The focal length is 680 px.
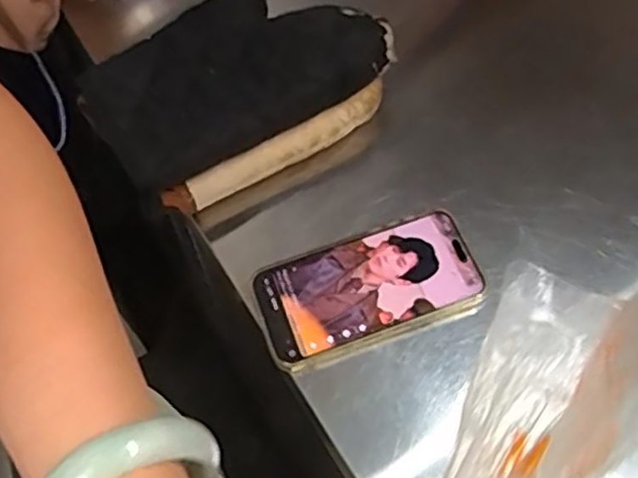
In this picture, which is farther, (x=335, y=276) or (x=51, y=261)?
(x=335, y=276)

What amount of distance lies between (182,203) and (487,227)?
0.23 meters

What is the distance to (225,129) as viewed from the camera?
50.1 centimetres

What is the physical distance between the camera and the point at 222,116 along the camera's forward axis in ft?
1.65

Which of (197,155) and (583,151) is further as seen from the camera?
(583,151)

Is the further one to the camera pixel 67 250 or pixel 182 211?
pixel 182 211

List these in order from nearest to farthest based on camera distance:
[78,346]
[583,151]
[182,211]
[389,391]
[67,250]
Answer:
[78,346] < [67,250] < [389,391] < [182,211] < [583,151]

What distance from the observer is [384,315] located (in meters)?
0.47

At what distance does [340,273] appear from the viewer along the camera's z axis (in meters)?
0.49

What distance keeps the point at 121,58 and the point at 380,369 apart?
31.4 cm

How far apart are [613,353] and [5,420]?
7.20 inches

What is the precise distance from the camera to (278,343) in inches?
18.43

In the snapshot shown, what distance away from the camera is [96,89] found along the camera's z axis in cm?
52.4

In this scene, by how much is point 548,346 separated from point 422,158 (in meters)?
0.39

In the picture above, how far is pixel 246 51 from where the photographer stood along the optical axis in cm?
51.8

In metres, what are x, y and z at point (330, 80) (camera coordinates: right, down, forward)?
(0.009, -0.121, 0.515)

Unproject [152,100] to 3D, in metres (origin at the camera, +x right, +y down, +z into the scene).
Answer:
(-0.125, -0.104, 0.513)

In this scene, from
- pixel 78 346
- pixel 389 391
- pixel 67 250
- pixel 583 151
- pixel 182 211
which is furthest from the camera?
pixel 583 151

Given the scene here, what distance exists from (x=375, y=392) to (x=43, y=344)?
0.921 ft

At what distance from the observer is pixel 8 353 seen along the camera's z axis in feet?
0.73

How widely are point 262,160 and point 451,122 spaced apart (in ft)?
0.58

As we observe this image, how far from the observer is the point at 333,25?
53.0 cm

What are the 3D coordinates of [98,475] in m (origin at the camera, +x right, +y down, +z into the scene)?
(-0.062, 0.066, 0.193)
